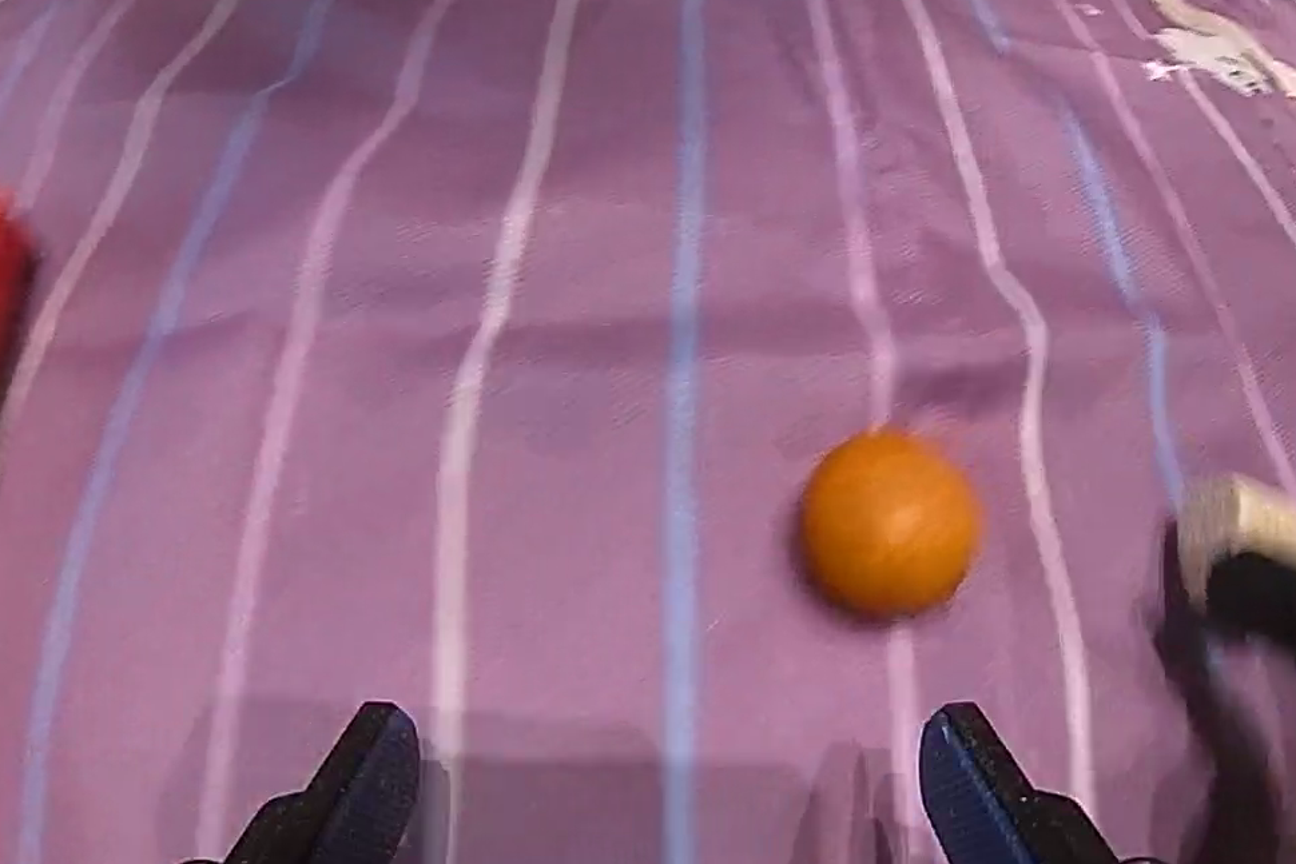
Q: Not the length, the width: how wide is the orange at (x=891, y=518)? Use a full sentence.
A: The real-world width of the orange at (x=891, y=518) is close to 3.4 cm.
Q: Estimate how far from the lens the cylinder at (x=1239, y=530) is. Use a full sentence.
A: Seen from the camera, the cylinder at (x=1239, y=530) lies at a depth of 14.1 cm.
Q: Which sits closer to the camera, the purple striped cloth at (x=540, y=196) or the orange at (x=891, y=518), in this frame? Use a full sentence.
A: In this photo, of the purple striped cloth at (x=540, y=196) and the orange at (x=891, y=518), the one closer to the camera is the orange.
